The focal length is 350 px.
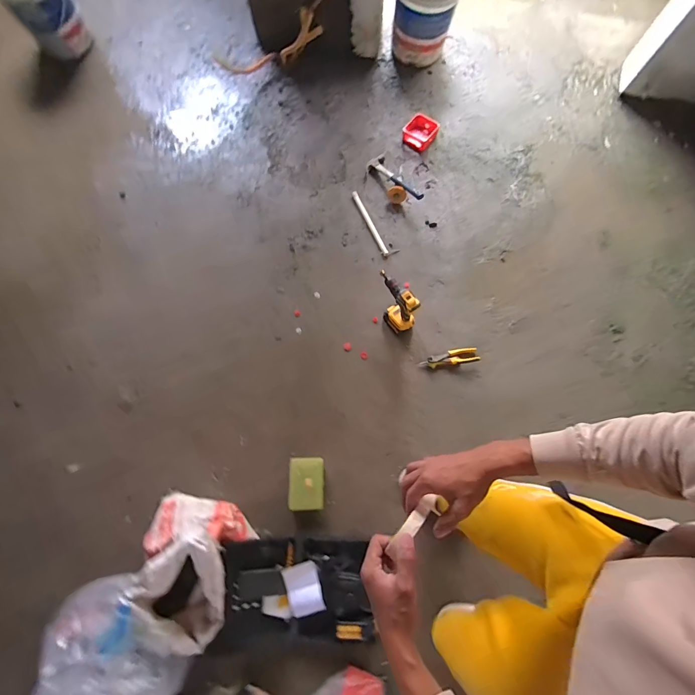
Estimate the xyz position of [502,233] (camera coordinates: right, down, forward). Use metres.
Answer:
(0.654, -0.480, 1.488)

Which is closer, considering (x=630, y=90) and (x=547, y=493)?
(x=547, y=493)

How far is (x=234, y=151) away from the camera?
156.0 centimetres

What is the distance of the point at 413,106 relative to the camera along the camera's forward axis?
65.76 inches

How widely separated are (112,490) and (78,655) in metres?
0.45

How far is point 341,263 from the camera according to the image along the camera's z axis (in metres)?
1.48

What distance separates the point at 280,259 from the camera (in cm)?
148.4

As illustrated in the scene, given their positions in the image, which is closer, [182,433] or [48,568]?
[182,433]

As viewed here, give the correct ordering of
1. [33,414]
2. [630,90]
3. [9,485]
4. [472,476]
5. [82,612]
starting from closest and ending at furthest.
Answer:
[472,476] → [82,612] → [33,414] → [9,485] → [630,90]

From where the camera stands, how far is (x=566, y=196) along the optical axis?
1531mm

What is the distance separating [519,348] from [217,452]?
122.8 centimetres

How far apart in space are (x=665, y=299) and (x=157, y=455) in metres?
2.04

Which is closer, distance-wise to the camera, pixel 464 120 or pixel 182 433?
pixel 182 433

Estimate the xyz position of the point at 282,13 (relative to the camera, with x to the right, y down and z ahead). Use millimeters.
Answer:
(-281, -1455, 1536)

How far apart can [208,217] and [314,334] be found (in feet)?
2.30

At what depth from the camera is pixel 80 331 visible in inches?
53.50

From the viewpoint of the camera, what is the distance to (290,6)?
1.51 metres

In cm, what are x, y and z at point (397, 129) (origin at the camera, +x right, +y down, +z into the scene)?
(23.1, -99.8, 161.5)

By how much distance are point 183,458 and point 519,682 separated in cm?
115.0

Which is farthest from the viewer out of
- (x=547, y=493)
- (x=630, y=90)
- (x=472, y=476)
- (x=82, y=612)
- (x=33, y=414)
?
(x=630, y=90)

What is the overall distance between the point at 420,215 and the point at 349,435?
984 millimetres

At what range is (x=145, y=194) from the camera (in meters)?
1.49

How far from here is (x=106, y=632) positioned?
3.446 feet
